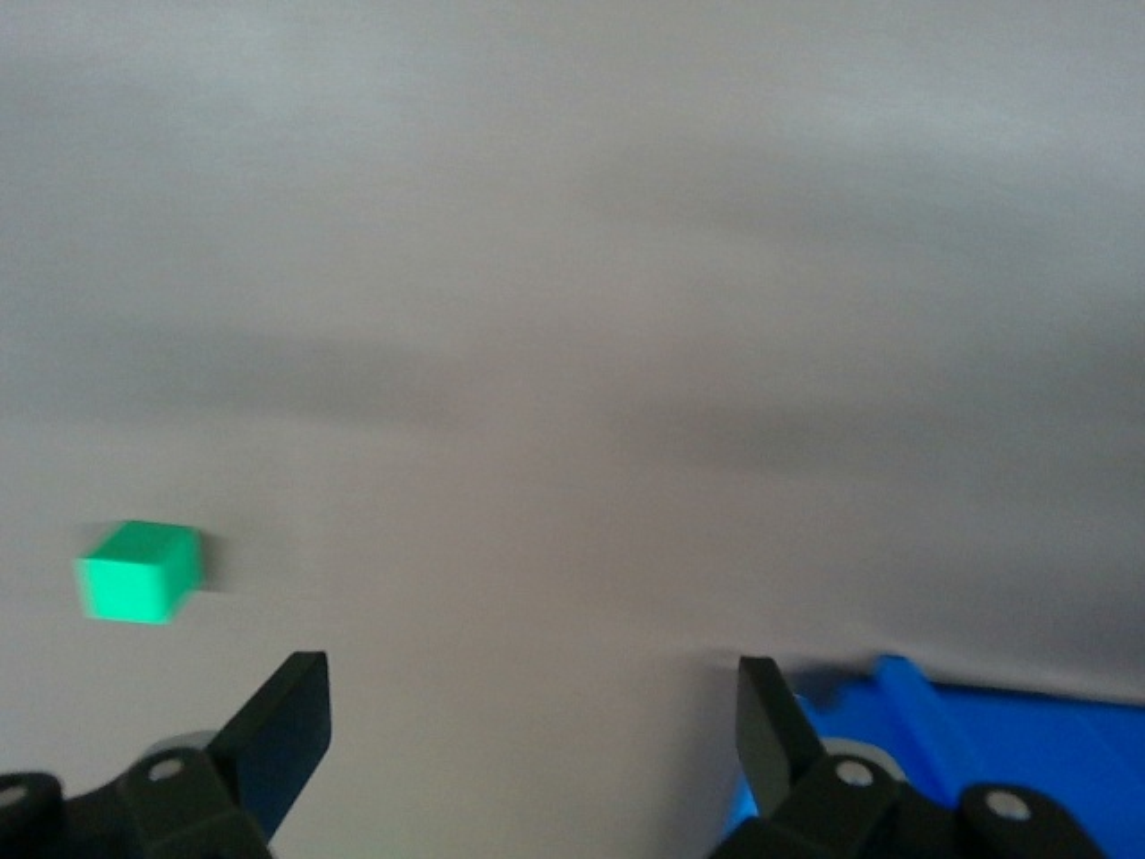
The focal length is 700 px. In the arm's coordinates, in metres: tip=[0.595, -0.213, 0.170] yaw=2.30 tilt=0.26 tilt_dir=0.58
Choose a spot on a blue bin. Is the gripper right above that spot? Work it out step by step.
Blue bin: pixel (984, 745)
Where the gripper would land: (568, 447)
Offset right in the image ≈ 0.205 m
Offset up in the image ≈ -0.153 m
Image right, in the arm's axes = (cos(yaw), sin(yaw)) = (cos(2.30), sin(2.30)) = (-0.666, 0.746)
Image up, in the arm's axes = (-sin(yaw), cos(yaw)) = (-0.746, -0.666)
Move = offset right * image right + offset up * image up = 0.205 * (-0.666, 0.746) + (-0.153) * (-0.746, -0.666) = (-0.022, 0.255) m
Target = tip + move = (0.595, -0.213) + (-0.022, 0.255) = (0.573, 0.042) m
Length of the move = sqrt((-0.022)^2 + 0.255^2) = 0.256 m
Lined up (within 0.02 m)? 0.256 >= 0.02, so no
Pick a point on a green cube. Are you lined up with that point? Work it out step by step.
Green cube: pixel (140, 573)
Where the gripper would land: (568, 447)
Offset right in the image ≈ -0.201 m
Offset up in the image ≈ -0.051 m
Image right, in the arm's axes = (cos(yaw), sin(yaw)) = (cos(2.30), sin(2.30)) = (-0.666, 0.746)
Image up, in the arm's axes = (-sin(yaw), cos(yaw)) = (-0.746, -0.666)
Move = offset right * image right + offset up * image up = -0.201 * (-0.666, 0.746) + (-0.051) * (-0.746, -0.666) = (0.172, -0.116) m
Target = tip + move = (0.595, -0.213) + (0.172, -0.116) = (0.767, -0.329) m
Length of the move = sqrt(0.172^2 + (-0.116)^2) = 0.207 m
Lined up (within 0.02 m)? 0.207 >= 0.02, so no
